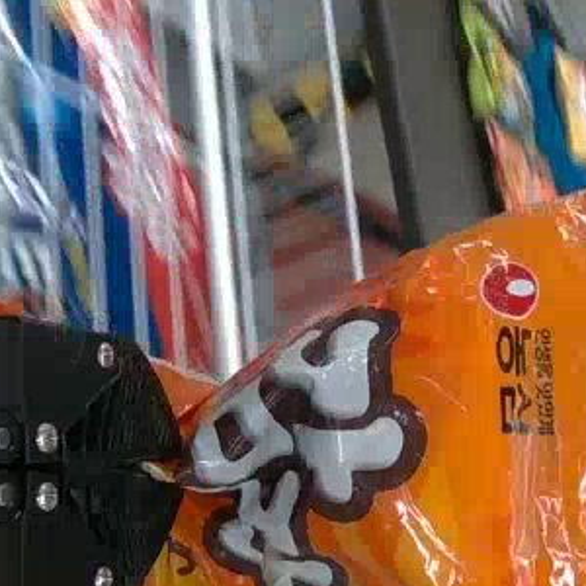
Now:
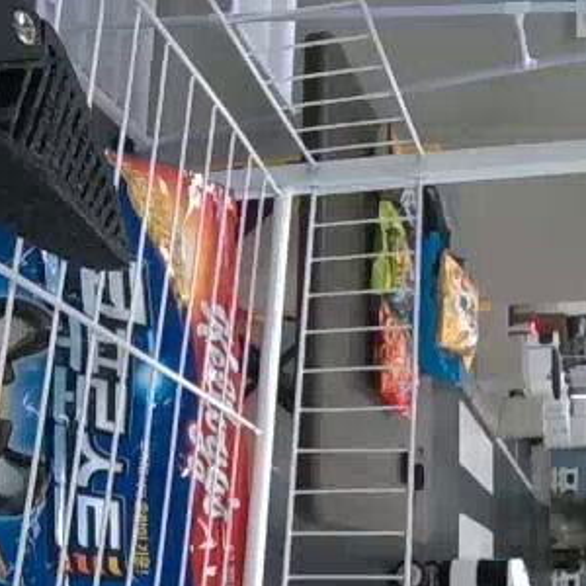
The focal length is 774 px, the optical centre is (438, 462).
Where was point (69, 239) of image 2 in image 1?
moved
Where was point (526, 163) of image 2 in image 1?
out of view
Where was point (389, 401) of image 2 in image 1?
hidden
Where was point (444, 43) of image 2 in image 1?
out of view
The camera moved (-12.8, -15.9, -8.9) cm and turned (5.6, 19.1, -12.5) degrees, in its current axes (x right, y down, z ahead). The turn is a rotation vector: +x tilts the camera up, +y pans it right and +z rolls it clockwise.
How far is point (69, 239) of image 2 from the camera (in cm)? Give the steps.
Same point in image 1: it moved, so can't triangulate
Depth by eye ≈ 14.2 cm
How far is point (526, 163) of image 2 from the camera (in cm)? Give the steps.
Same point in image 1: out of view, so can't triangulate
Depth by eye ≈ 50.0 cm
